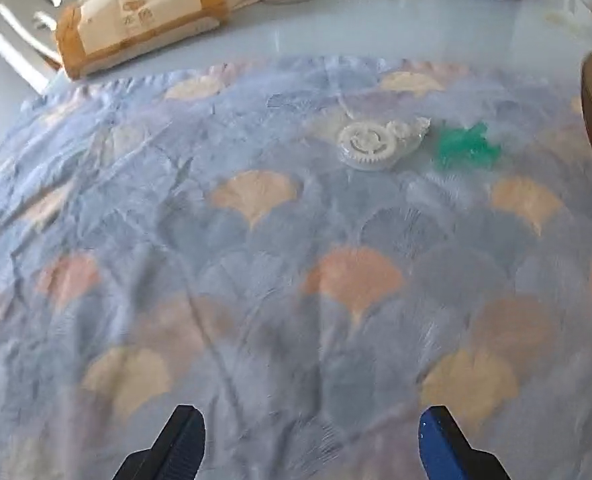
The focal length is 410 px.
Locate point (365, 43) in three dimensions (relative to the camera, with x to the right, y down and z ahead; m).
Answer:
(0.068, -0.203, 0.384)

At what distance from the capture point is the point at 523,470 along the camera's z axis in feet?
0.543

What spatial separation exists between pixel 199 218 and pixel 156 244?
3.3 centimetres

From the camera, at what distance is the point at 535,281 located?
0.226 meters

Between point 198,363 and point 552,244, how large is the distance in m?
0.236

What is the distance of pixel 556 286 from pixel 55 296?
32.9 cm

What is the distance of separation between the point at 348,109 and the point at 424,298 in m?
0.170

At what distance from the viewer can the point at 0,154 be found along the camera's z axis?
1.154ft

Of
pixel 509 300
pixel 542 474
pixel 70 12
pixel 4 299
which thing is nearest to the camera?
pixel 542 474

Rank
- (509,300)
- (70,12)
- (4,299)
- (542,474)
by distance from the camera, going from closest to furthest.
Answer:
1. (542,474)
2. (509,300)
3. (4,299)
4. (70,12)

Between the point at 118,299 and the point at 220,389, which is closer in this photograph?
the point at 220,389

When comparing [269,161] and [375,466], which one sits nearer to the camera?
[375,466]

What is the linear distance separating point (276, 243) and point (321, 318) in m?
0.057

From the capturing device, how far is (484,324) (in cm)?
21.4

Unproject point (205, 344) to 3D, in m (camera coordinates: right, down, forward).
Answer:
(-0.051, 0.057, 0.220)

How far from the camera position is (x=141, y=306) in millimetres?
237

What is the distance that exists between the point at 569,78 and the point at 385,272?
0.335 meters

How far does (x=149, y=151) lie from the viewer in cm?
31.2

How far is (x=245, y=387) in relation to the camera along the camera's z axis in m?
0.205

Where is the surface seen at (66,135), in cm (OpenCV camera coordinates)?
(-21.8, -10.8, 34.4)

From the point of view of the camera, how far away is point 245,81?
354mm

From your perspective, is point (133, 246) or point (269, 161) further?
point (269, 161)

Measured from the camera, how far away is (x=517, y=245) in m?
0.241
